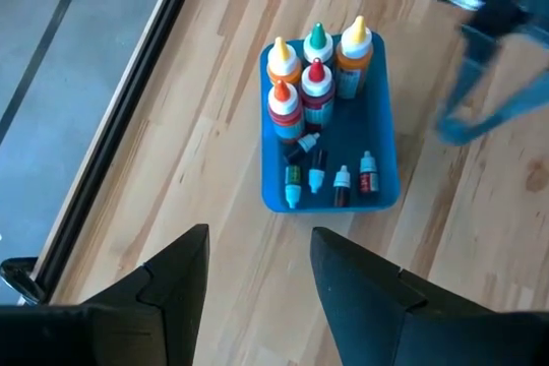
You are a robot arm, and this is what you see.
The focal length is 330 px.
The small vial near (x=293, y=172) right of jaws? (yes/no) yes
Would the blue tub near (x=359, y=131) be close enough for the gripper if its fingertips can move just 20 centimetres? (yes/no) no
